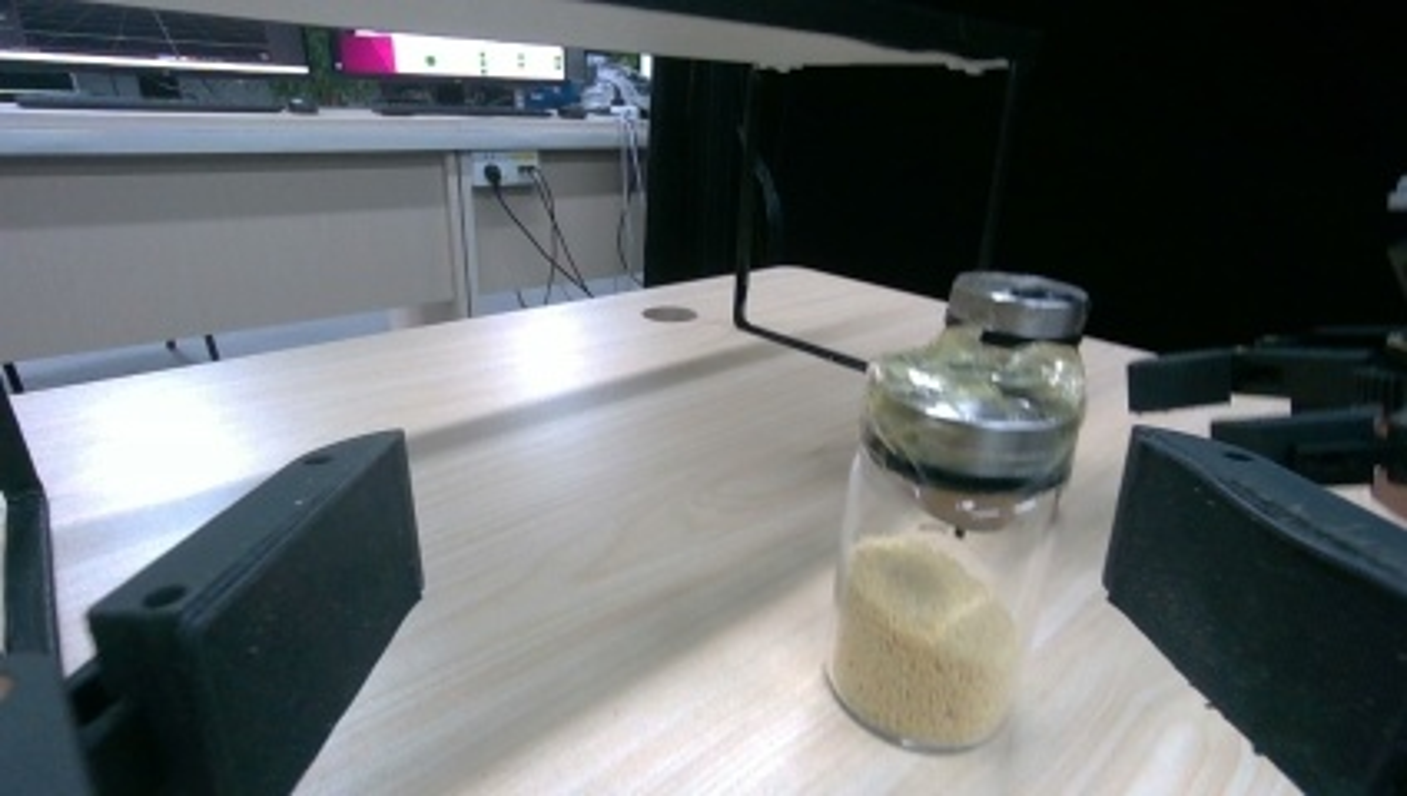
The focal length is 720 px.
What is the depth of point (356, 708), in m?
0.22
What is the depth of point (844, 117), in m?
1.40
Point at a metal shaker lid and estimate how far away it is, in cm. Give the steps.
Position in the image: (1023, 306)
Edges: (950, 294), (1088, 317)
Size in pixels = √((1088 - 950)² + (317 - 294)²) = 140 px
Real size ≈ 5.4 cm
Depth = focal length × real size / size in pixels = 720 × 5.4 / 140 = 27.8 cm
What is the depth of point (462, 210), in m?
1.68
